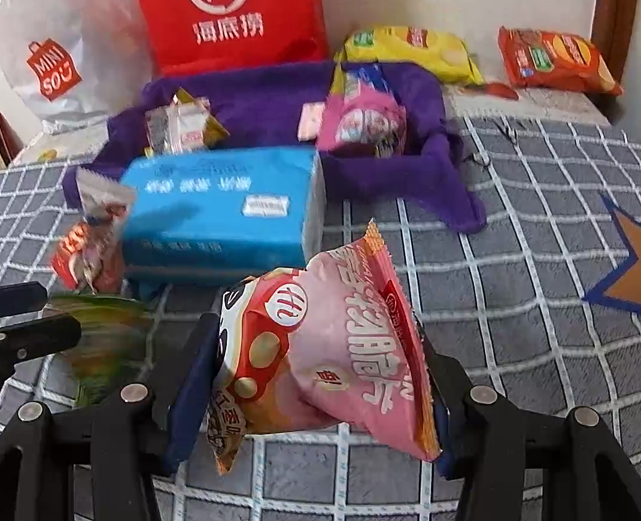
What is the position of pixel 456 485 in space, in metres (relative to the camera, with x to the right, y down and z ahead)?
(0.069, 0.115, 0.153)

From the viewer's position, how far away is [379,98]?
0.266 meters

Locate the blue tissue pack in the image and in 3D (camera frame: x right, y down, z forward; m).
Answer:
[224, 211], at (-0.057, -0.029, 0.214)

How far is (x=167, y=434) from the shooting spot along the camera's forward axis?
7.0 cm

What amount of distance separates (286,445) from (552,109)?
0.461 metres

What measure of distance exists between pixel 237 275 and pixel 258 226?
4.4 centimetres

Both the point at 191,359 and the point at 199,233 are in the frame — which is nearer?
the point at 191,359

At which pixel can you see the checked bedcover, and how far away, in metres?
[541, 300], 0.209 metres

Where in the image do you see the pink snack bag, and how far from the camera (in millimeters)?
(338, 348), 91 millimeters

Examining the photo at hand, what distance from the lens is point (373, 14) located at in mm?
452

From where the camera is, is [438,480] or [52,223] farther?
[52,223]

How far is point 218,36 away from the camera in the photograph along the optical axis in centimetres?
39.4

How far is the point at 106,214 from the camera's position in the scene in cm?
18.7

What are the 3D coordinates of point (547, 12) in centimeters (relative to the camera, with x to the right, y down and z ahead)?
(36.5, -37.7, 39.9)

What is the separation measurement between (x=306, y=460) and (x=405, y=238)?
165mm

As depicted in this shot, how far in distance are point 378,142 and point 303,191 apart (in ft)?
0.288

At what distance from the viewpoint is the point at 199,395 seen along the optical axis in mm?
89

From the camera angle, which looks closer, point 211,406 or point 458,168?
point 211,406

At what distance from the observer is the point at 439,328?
0.214m

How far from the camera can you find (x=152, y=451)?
0.216 ft
